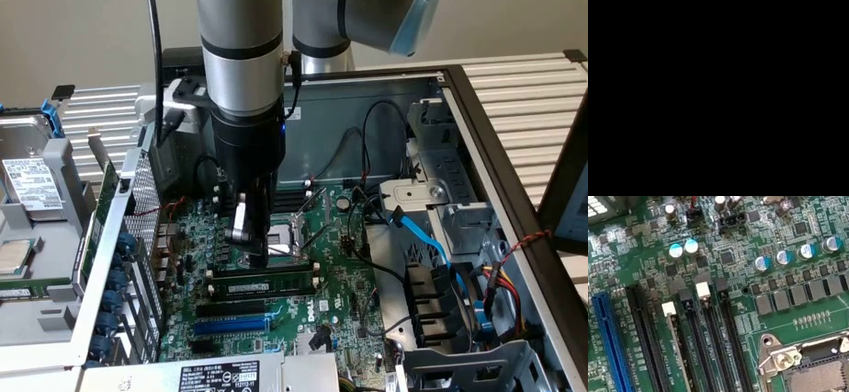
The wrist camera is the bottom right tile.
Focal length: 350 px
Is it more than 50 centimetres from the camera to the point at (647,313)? No
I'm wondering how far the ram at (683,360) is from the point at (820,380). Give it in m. ~0.081 metres
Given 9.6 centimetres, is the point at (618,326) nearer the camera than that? No
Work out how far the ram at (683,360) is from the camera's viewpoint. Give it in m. Around 0.202 metres.
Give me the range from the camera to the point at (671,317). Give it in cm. Around 19.8 centimetres.
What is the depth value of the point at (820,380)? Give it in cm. Roughly 20.9 centimetres from the viewpoint.
